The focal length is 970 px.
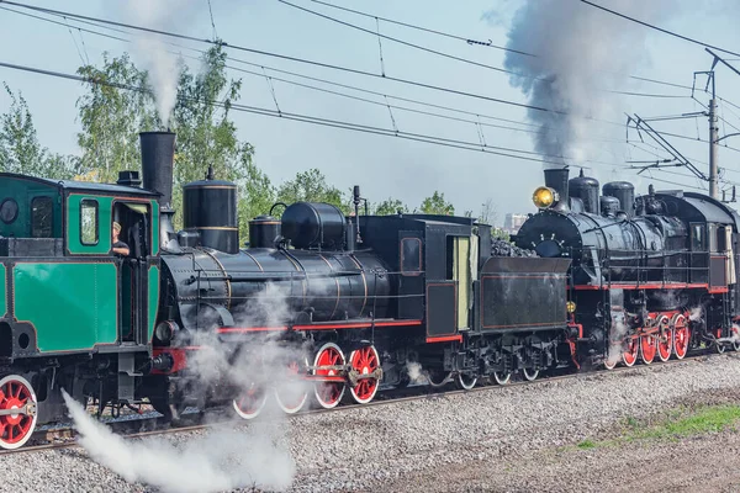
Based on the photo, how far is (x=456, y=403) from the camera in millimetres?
14727

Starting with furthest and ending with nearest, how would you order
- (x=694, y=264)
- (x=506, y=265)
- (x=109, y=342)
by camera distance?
(x=694, y=264), (x=506, y=265), (x=109, y=342)

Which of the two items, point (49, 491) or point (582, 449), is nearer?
point (49, 491)

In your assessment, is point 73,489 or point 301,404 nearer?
point 73,489

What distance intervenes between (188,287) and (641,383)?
907 cm

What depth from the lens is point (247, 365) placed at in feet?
42.1

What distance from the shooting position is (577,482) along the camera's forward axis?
930 centimetres

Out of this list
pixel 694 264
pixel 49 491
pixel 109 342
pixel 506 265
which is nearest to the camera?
pixel 49 491

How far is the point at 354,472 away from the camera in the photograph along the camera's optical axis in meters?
9.94

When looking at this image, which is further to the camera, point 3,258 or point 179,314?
point 179,314

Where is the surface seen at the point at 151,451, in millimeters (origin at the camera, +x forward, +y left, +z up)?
(10492, 2371, -2224)

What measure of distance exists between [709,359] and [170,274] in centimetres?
1457

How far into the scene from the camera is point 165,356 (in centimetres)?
1176

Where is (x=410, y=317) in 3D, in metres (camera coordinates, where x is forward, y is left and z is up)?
(15.63, -0.65, -1.14)

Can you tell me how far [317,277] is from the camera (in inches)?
560

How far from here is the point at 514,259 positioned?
17.6 m

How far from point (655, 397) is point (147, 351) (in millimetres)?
8823

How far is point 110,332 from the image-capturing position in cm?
1114

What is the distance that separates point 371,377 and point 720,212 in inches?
552

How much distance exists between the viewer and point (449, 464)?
1043 cm

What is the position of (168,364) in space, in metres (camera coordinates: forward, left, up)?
(11.74, 2.44, -1.43)

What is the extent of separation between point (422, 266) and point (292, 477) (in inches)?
251

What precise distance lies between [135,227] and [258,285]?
2341 mm
